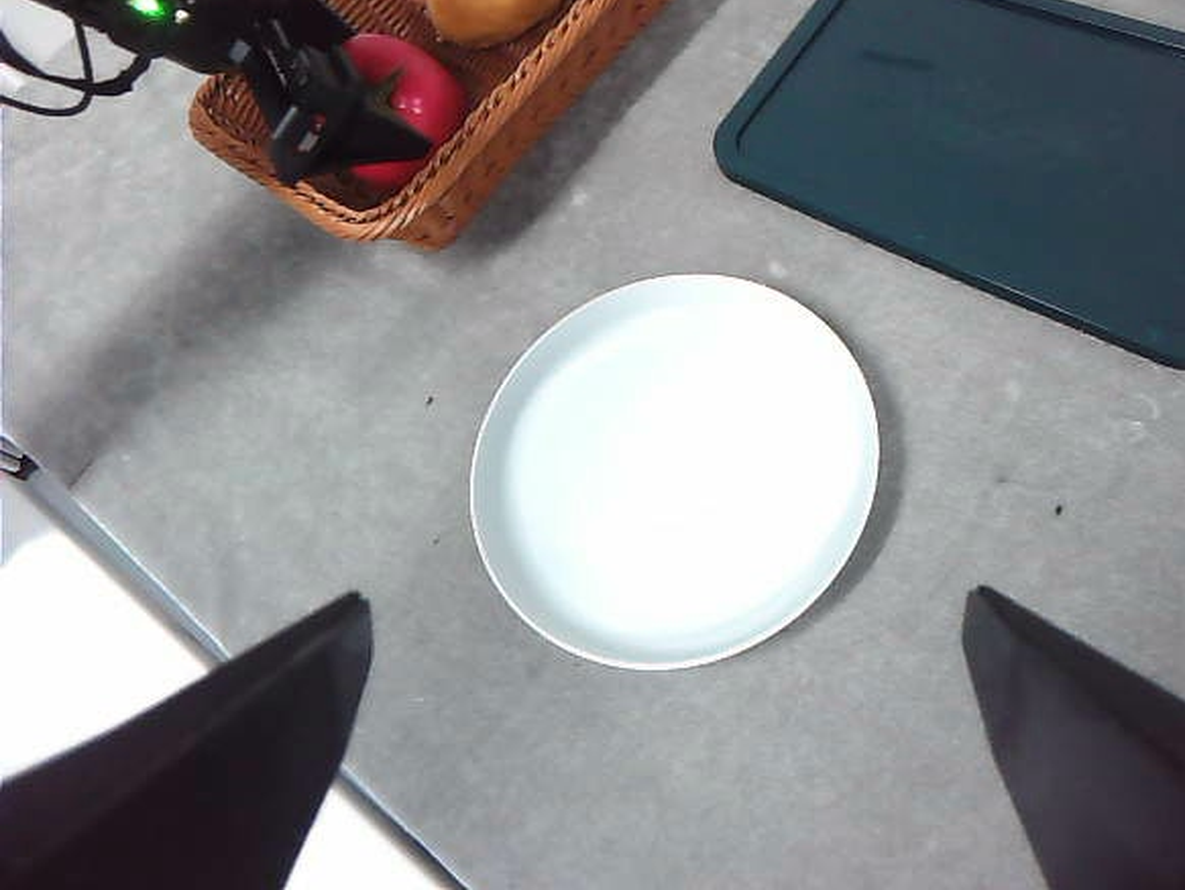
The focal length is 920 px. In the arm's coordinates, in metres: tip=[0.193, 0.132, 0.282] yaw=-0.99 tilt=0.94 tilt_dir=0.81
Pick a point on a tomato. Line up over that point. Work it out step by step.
Tomato: at (422, 94)
Where the gripper would land: (874, 823)
Gap right in the image ~ -0.191 m
Gap up in the image ~ 0.352 m
Image right, in the arm's axes = (cos(yaw), sin(yaw)) = (cos(-0.99), sin(-0.99)) = (0.549, -0.836)
Image up, in the arm's axes = (-sin(yaw), cos(yaw)) = (0.836, 0.549)
Move = gap right * image right + gap up * image up = -0.191 * (0.549, -0.836) + 0.352 * (0.836, 0.549) = (0.189, 0.353) m
New position = tip + move = (0.193, 0.132) + (0.189, 0.353) = (0.382, 0.485) m
Length of the move = sqrt(0.189**2 + 0.353**2) = 0.400 m
Lined up already (within 0.02 m)? 0.400 >= 0.02, so no
